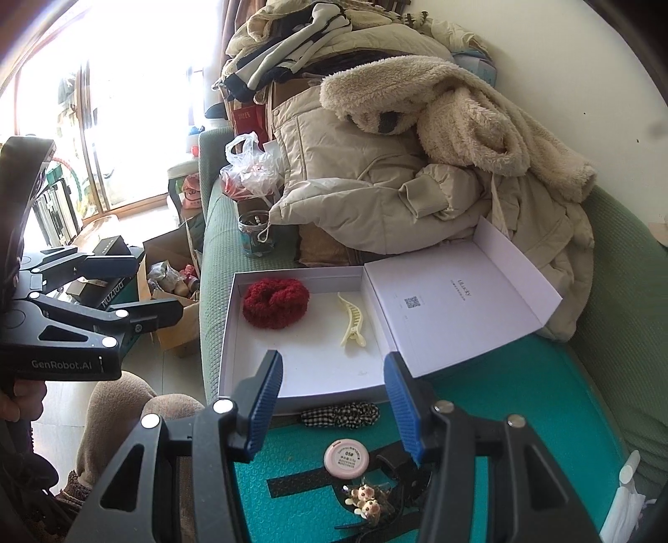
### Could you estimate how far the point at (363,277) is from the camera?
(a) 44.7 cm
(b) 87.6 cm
a

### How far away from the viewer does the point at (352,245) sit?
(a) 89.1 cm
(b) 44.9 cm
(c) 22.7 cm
b

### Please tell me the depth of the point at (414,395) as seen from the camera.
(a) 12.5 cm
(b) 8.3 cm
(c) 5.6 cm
b

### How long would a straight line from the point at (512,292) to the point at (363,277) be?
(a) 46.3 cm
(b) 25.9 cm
b

